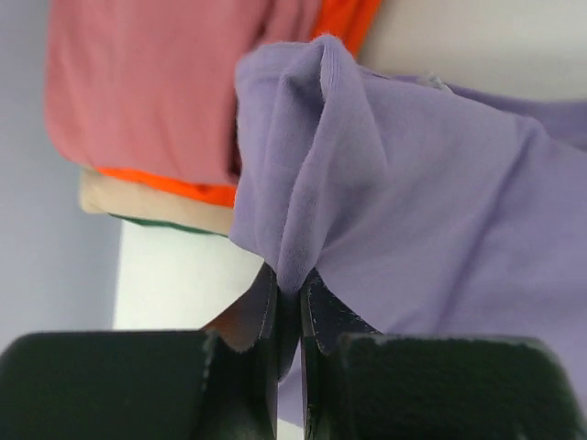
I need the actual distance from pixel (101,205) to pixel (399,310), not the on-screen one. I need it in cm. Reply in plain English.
The 3D distance between pixel (101,205) and pixel (399,310) comes to 27.7cm.
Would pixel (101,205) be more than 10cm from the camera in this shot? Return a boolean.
true
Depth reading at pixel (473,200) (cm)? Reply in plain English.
From the viewpoint of this photo, pixel (473,200) is 19.8cm away.
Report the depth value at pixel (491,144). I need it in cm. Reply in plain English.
Looking through the camera, pixel (491,144) is about 18.7cm away.
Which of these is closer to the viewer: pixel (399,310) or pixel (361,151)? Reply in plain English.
Of pixel (361,151) and pixel (399,310), the one nearer the lens is pixel (361,151).
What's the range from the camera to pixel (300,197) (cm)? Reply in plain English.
The depth at pixel (300,197) is 12.0cm.
